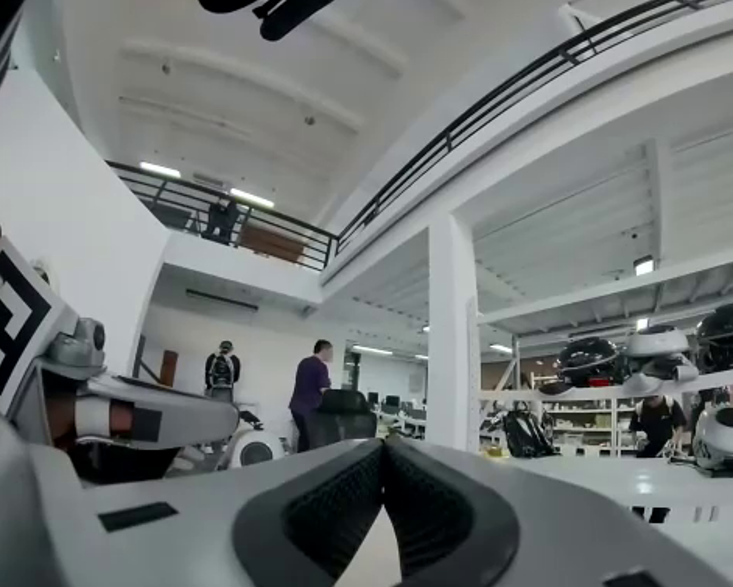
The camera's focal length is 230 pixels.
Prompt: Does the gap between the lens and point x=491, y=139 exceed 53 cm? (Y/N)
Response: Y

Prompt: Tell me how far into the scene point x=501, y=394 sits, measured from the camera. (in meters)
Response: about 0.961 m

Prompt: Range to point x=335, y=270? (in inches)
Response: about 117.6 in

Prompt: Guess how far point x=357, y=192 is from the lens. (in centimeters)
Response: about 418.4 cm

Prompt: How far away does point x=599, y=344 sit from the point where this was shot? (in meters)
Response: about 0.745 m

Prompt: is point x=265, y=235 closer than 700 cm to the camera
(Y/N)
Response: Y

